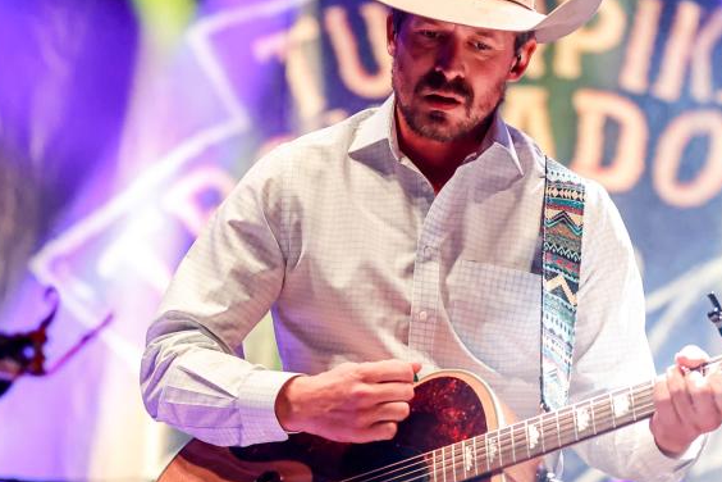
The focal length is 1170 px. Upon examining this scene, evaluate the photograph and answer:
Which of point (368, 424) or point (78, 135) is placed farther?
point (78, 135)

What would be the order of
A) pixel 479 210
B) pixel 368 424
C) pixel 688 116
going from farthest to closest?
pixel 688 116 > pixel 479 210 > pixel 368 424

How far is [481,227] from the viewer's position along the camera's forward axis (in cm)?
289

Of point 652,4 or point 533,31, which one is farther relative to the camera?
point 652,4

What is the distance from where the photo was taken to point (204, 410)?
2.66 metres

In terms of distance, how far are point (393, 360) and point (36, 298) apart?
3.36m

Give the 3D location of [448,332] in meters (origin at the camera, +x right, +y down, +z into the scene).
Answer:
(0.21, 0.22, 2.76)

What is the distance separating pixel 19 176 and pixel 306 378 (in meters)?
3.44

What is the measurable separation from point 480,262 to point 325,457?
63 centimetres

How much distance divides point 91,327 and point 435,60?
10.1 feet

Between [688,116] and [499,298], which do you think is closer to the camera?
[499,298]

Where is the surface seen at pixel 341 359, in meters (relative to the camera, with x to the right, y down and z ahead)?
(-0.05, 0.29, 2.83)

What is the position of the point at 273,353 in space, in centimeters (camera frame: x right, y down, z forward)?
(-40, 51, 538)

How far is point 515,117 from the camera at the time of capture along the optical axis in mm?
5547

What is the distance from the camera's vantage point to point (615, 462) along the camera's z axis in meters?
2.70

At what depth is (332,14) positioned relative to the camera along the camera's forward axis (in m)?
5.70

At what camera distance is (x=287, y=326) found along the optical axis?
2929mm

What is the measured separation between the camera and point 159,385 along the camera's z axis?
2.76 m

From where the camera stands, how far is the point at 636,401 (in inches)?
96.0

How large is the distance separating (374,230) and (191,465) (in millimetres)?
710

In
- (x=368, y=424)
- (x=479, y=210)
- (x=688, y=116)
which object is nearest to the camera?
(x=368, y=424)

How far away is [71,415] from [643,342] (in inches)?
130

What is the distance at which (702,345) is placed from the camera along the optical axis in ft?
17.3
